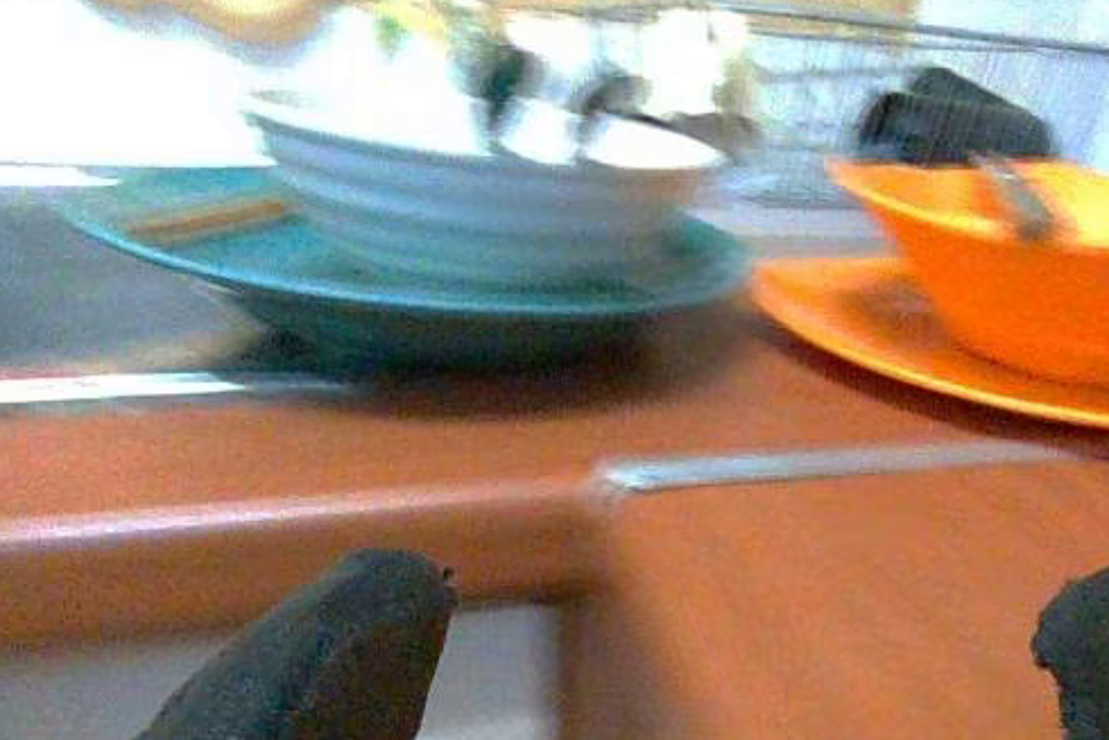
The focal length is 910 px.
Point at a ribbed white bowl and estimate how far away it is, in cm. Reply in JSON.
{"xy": [394, 177], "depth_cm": 26.6}
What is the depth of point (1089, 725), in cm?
8.9
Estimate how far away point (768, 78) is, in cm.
63.0
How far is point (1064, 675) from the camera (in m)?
0.10
